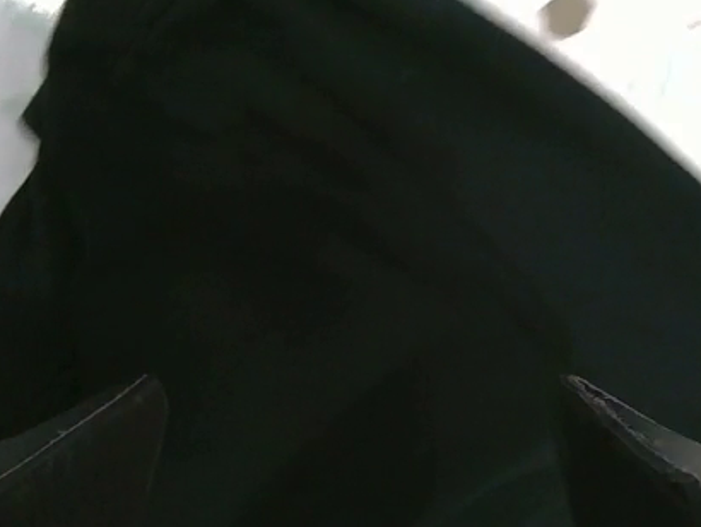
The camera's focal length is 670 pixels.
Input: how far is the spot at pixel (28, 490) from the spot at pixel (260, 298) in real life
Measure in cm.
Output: roughly 9.8 cm
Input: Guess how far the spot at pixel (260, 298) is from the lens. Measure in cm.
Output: roughly 18.7 cm
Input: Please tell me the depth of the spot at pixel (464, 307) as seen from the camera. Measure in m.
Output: roughly 0.205 m
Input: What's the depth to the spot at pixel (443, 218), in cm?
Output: roughly 19.7 cm
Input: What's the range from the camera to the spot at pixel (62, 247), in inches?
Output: roughly 6.5 in
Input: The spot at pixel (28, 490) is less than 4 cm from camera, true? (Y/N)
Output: N
